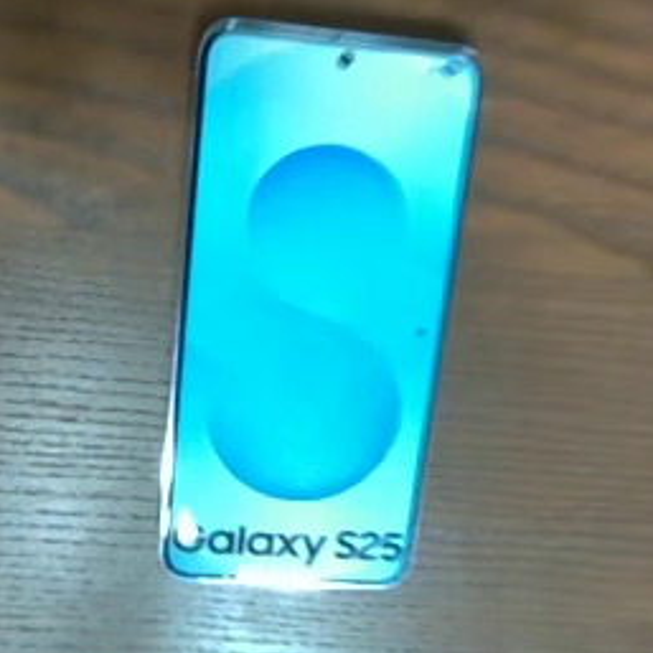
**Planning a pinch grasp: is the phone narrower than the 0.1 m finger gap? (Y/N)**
Y.

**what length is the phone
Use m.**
0.146

